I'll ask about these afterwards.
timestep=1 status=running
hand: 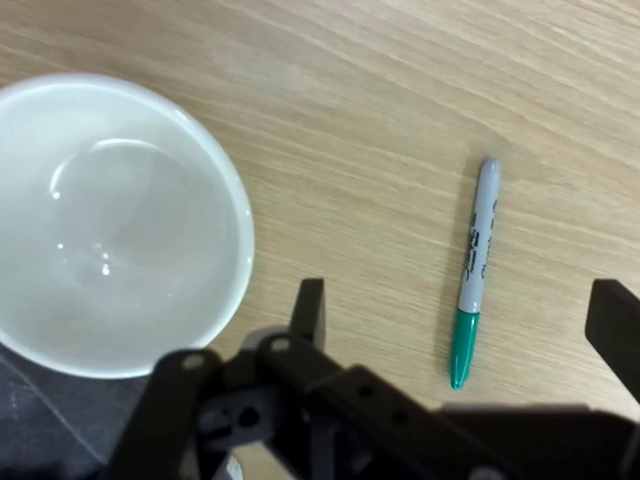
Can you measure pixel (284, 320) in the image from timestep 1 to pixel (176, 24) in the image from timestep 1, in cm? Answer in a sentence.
Measured in 3D, the distance from pixel (284, 320) in the image from timestep 1 to pixel (176, 24) in the image from timestep 1 is 16.1 centimeters.
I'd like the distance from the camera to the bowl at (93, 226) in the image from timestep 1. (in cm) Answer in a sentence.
The camera's distance to the bowl at (93, 226) in the image from timestep 1 comes out to 25.3 centimeters.
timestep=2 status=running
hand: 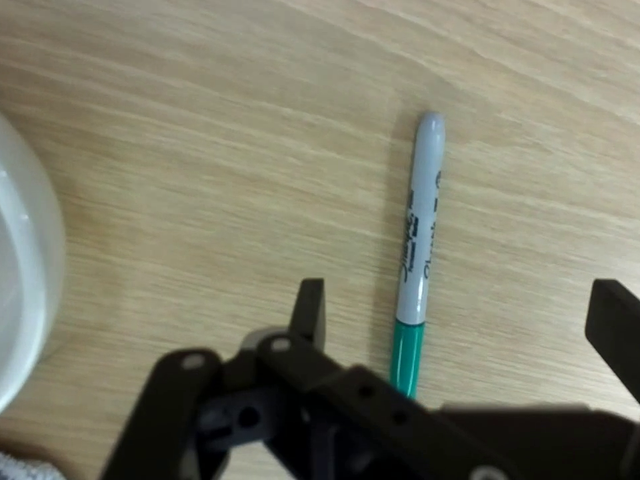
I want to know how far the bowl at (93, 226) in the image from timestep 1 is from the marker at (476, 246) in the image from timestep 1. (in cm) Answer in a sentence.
A straight line from the bowl at (93, 226) in the image from timestep 1 to the marker at (476, 246) in the image from timestep 1 would be 19.5 centimeters long.
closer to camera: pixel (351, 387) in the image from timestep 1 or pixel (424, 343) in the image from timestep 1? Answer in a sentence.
Out of pixel (351, 387) in the image from timestep 1 and pixel (424, 343) in the image from timestep 1, closest to the camera is pixel (351, 387) in the image from timestep 1.
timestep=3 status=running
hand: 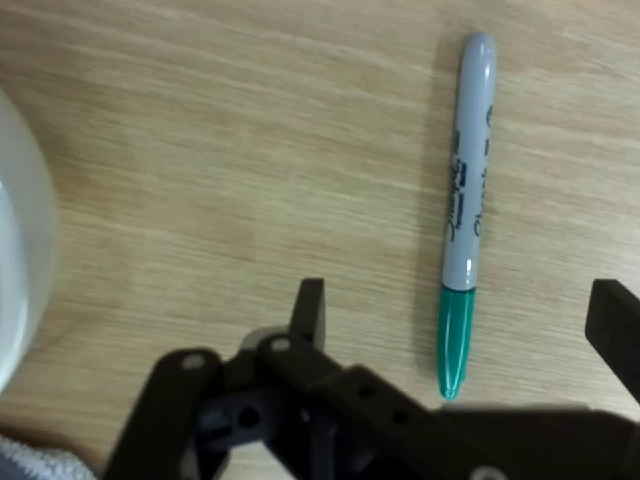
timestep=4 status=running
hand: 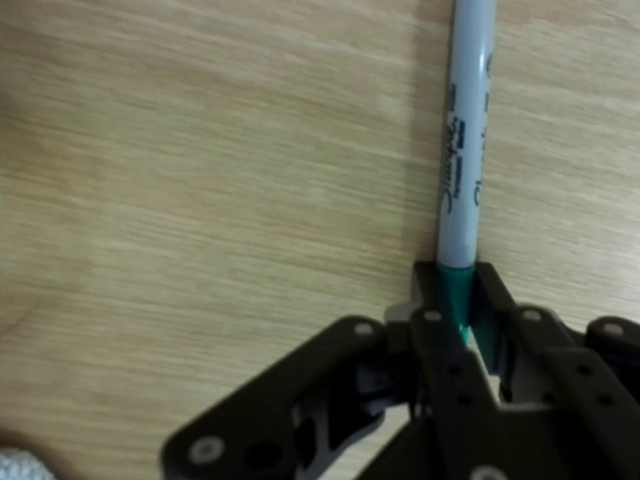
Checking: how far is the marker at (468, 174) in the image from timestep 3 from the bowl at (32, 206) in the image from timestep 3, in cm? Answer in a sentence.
The bowl at (32, 206) in the image from timestep 3 lies at a distance from the marker at (468, 174) in the image from timestep 3 of about 11.8 centimeters.
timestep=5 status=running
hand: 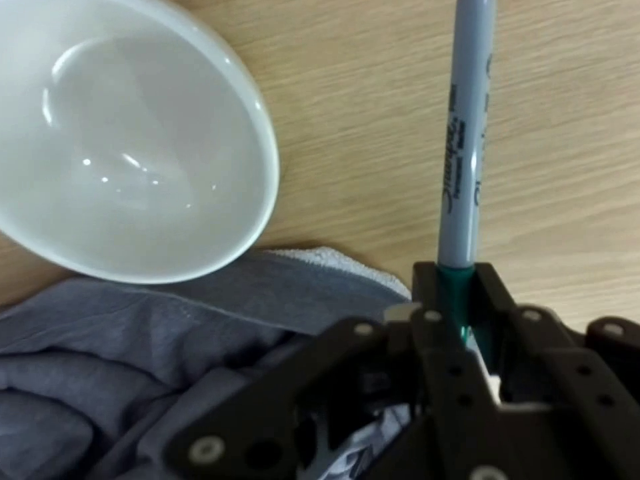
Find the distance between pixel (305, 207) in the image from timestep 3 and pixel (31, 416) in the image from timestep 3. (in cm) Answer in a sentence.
Between pixel (305, 207) in the image from timestep 3 and pixel (31, 416) in the image from timestep 3, the distance is 13.6 centimeters.
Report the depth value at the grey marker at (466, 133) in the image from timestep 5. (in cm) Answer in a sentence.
Looking through the camera, the grey marker at (466, 133) in the image from timestep 5 is about 13.9 centimeters away.
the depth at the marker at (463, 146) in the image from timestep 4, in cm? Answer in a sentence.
The camera sees the marker at (463, 146) in the image from timestep 4 at a depth of 13.9 centimeters.
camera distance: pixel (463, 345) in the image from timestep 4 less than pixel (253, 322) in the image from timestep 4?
yep
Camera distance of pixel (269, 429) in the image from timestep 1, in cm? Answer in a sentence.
The photo places pixel (269, 429) in the image from timestep 1 at a depth of 11.7 centimeters.
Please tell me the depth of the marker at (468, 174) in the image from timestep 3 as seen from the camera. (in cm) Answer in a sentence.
The depth of the marker at (468, 174) in the image from timestep 3 is 15.3 centimeters.
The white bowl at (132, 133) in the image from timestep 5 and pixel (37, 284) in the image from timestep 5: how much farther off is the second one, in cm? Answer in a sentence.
The depth gap between the white bowl at (132, 133) in the image from timestep 5 and the farther pixel (37, 284) in the image from timestep 5 is 8.4 centimeters.
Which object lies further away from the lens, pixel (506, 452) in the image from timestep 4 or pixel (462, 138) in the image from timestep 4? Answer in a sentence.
Of pixel (506, 452) in the image from timestep 4 and pixel (462, 138) in the image from timestep 4, the camera is farther from pixel (462, 138) in the image from timestep 4.
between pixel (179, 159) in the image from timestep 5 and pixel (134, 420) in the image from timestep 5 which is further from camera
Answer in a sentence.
For pixel (179, 159) in the image from timestep 5 versus pixel (134, 420) in the image from timestep 5, the deeper object is pixel (134, 420) in the image from timestep 5.
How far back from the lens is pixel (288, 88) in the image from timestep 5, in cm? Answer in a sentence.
The photo places pixel (288, 88) in the image from timestep 5 at a depth of 23.4 centimeters.
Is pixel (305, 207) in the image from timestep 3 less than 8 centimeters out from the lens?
nope
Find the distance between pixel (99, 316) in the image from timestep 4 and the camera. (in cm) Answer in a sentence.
From the lens, pixel (99, 316) in the image from timestep 4 is about 16.8 centimeters away.
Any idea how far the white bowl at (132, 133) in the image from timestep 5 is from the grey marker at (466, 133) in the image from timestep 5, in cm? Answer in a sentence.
Taking depth into account, the white bowl at (132, 133) in the image from timestep 5 and the grey marker at (466, 133) in the image from timestep 5 are 16.4 centimeters apart.
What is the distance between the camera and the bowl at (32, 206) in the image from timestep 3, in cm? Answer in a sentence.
The bowl at (32, 206) in the image from timestep 3 has a depth from the camera of 11.5 centimeters.
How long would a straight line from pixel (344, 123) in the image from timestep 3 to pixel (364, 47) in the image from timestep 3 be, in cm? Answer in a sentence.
Measured in 3D, the distance from pixel (344, 123) in the image from timestep 3 to pixel (364, 47) in the image from timestep 3 is 2.3 centimeters.
